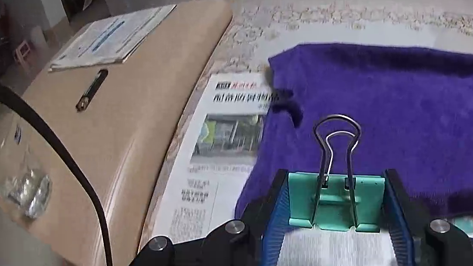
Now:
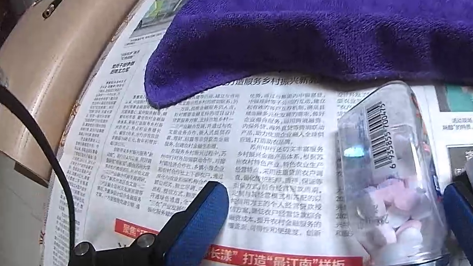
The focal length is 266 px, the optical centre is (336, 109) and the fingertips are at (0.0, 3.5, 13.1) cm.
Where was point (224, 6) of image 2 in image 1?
[294, 162]
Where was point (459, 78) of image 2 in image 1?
[463, 213]
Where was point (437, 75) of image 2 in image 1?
[450, 215]
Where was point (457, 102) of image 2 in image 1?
[461, 228]
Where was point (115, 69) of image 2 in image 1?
[186, 196]
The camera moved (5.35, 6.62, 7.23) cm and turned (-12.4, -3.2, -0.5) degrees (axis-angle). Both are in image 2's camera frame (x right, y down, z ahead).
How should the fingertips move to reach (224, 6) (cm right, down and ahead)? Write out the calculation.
Same point in image 1: (294, 162)
Lens distortion: too large to triangulate
Depth by eye: about 16.1 cm
Right of the camera: about -7.7 cm
Down from the camera: about -7.1 cm
From the fingertips = (right, down, depth) - fingertips = (-7.7, -7.1, 16.1) - (0.0, 3.5, 13.1) = (-7.7, -10.6, 3.0) cm
Between the fingers? no
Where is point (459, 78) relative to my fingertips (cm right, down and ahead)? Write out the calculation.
Same point in image 1: (463, 213)
Lens distortion: too large to triangulate
Depth by eye: about 14.1 cm
Right of the camera: about 7.1 cm
Down from the camera: about -1.8 cm
From the fingertips = (right, down, depth) - fingertips = (7.1, -1.8, 14.1) - (0.0, 3.5, 13.1) = (7.1, -5.3, 1.0) cm
Between the fingers? no
